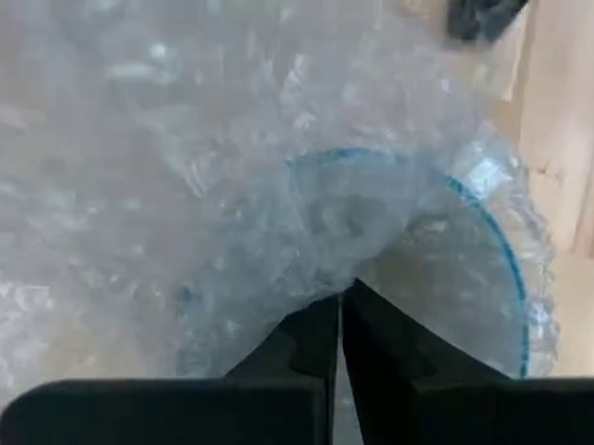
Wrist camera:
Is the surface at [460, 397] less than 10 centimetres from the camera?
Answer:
Yes.
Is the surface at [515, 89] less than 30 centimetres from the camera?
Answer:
Yes.
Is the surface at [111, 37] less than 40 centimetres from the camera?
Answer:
Yes.
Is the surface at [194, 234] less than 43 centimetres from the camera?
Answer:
Yes.
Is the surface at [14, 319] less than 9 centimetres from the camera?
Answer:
No.
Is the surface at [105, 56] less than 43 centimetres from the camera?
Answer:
Yes.
